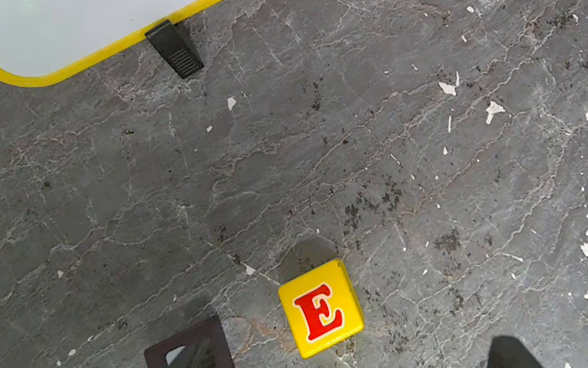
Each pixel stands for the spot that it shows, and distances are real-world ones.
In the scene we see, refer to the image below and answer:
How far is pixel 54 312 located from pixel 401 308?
0.541 feet

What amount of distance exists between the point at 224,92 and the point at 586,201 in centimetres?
18.5

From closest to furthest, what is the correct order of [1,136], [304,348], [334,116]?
[304,348] → [334,116] → [1,136]

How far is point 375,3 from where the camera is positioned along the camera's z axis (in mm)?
226

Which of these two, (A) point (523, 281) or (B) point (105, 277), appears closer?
(A) point (523, 281)

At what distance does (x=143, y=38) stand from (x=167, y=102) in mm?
32

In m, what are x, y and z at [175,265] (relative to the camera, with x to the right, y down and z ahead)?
(-0.055, 0.034, 0.233)

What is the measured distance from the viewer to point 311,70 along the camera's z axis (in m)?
0.229

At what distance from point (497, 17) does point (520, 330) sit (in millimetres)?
142

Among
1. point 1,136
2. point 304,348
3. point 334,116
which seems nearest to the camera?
point 304,348

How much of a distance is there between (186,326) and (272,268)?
46mm

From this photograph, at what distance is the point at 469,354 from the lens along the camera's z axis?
204mm

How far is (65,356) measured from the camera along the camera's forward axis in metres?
0.238

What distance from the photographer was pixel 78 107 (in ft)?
0.821

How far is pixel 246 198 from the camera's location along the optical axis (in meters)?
0.230

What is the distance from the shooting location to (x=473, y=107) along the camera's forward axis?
8.35 inches

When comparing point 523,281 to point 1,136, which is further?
point 1,136

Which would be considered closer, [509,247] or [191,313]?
[509,247]

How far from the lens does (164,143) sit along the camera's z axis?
0.787ft

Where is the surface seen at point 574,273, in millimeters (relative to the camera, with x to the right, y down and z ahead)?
(128, 38, 198)

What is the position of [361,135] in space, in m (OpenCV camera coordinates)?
(0.035, -0.023, 0.221)

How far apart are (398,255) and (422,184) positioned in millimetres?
33

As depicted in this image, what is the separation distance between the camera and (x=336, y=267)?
20.0cm
